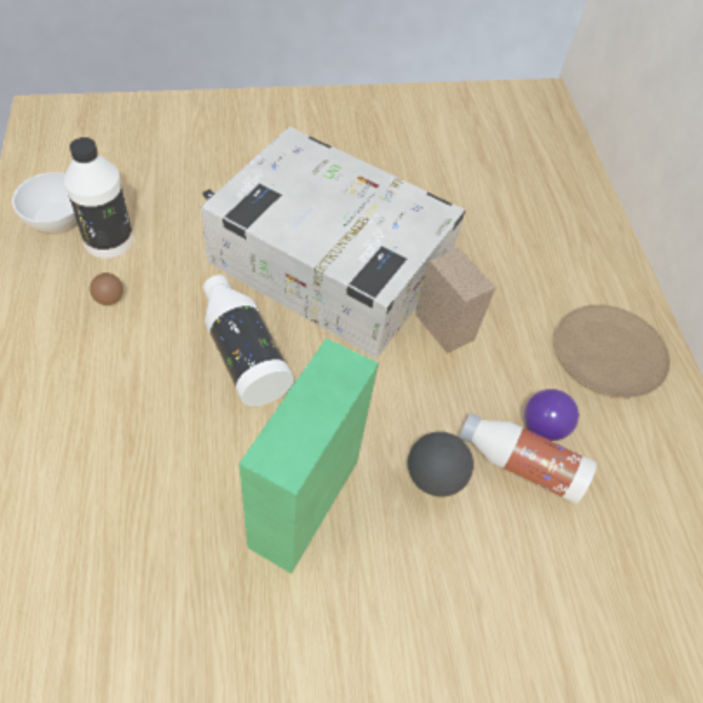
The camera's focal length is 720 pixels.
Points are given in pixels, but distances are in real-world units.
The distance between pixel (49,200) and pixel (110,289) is 21.0 cm.
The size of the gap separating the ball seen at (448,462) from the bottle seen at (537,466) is 1.3 cm.
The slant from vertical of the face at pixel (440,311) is 0°.
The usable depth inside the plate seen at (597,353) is 0.9 cm.
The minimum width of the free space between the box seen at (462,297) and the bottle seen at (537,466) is 9.6 cm.
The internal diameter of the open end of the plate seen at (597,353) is 12.9 cm.
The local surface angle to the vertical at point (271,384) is 0°.
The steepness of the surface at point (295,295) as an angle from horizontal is 90°.
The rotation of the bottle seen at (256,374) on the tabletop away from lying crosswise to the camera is 63°.
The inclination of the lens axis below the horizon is 55°.
